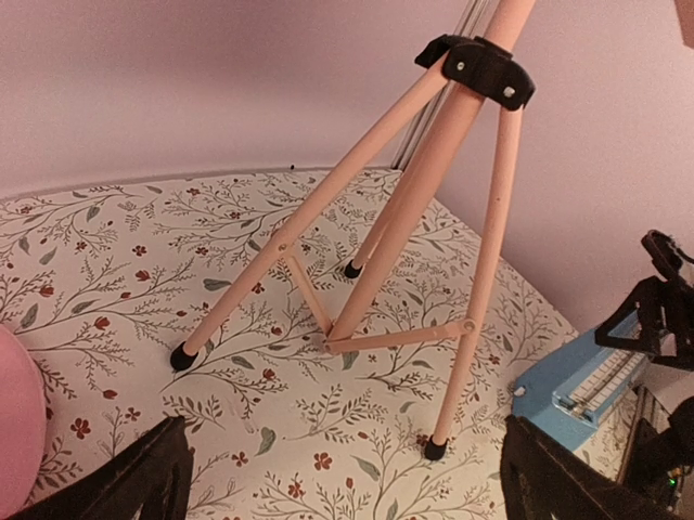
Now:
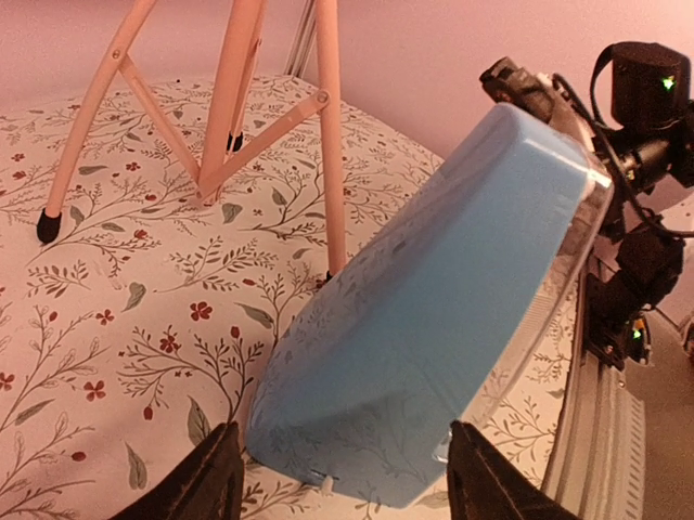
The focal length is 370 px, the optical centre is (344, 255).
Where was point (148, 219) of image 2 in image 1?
[275, 357]
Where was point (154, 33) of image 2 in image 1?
[276, 120]
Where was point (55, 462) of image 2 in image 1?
out of view
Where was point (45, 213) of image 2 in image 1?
[183, 349]
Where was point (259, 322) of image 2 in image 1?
[369, 474]
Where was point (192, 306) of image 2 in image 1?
[315, 455]
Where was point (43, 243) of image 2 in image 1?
[176, 369]
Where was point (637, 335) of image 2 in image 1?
[671, 482]
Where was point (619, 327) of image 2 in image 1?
[655, 479]
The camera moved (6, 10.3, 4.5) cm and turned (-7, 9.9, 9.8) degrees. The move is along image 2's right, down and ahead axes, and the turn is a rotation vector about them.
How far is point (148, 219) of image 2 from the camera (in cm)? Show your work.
Same point in image 1: (275, 357)
Lens distortion: too large to triangulate
Estimated depth ≈ 29.1 cm
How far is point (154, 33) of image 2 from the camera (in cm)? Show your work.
Same point in image 1: (276, 120)
Lens distortion: too large to triangulate
Estimated depth ≈ 47.9 cm
